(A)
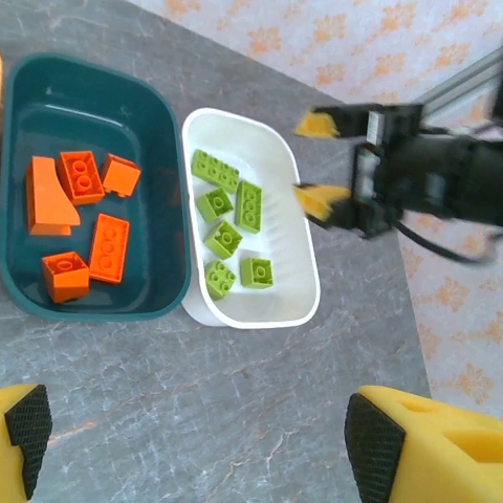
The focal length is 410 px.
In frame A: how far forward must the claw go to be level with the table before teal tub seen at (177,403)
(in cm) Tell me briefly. 23.0 cm forward.
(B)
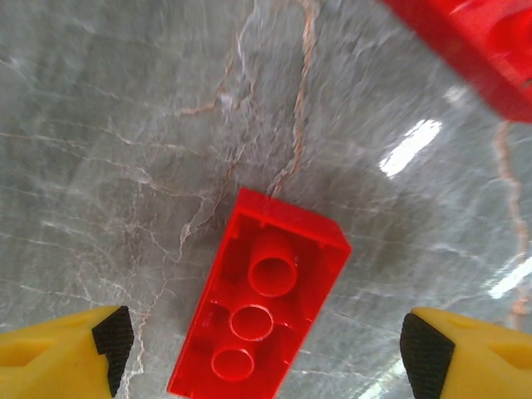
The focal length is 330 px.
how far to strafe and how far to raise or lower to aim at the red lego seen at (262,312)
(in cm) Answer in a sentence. Slide 0.1 cm left and 0.3 cm up.
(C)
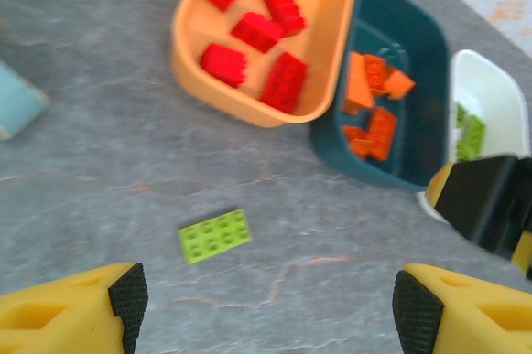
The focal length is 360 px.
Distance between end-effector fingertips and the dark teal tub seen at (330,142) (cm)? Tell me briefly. Close to 28.9 cm.
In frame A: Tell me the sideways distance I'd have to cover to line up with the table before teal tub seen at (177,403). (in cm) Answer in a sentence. I'd say 2.0 cm left.
